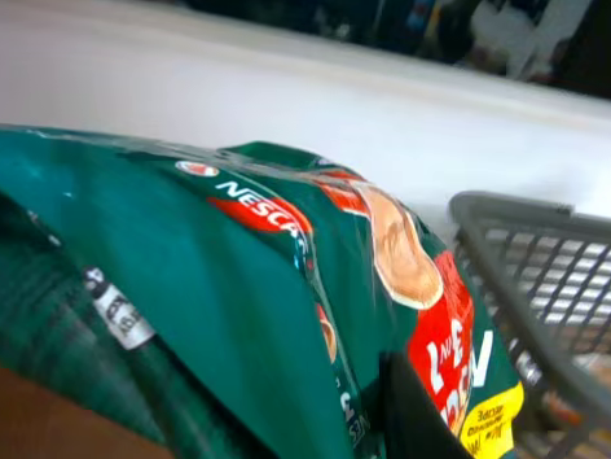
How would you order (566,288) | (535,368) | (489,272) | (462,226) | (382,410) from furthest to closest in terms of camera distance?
(566,288) > (462,226) > (489,272) > (535,368) > (382,410)

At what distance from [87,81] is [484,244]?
40.6cm

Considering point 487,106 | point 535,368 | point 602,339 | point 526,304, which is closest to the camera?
point 535,368

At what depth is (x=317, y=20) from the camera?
0.518 meters

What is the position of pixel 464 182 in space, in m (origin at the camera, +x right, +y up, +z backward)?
(0.215, 0.064, -0.552)

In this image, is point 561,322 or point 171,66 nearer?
point 171,66

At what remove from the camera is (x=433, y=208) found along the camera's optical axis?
1.865 feet

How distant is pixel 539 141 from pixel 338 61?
297 mm

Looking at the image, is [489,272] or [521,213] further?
[521,213]

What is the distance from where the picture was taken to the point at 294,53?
439mm

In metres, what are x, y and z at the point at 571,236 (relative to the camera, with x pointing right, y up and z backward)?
(0.334, -0.009, -0.498)

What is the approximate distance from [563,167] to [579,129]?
58mm

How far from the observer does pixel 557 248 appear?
505 mm

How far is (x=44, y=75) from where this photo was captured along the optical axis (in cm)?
41.4

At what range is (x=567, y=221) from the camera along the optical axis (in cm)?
48.7

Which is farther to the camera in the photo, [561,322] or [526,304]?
[561,322]

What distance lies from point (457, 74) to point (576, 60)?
24.1cm

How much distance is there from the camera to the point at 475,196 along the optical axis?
1.493 feet

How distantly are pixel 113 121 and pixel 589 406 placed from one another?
1.561 feet

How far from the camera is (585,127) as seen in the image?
0.538 metres

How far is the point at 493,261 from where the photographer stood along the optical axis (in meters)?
0.346

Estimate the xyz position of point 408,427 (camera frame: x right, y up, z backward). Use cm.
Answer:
(1.5, -2.9, -6.0)

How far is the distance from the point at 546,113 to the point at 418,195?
0.195 meters
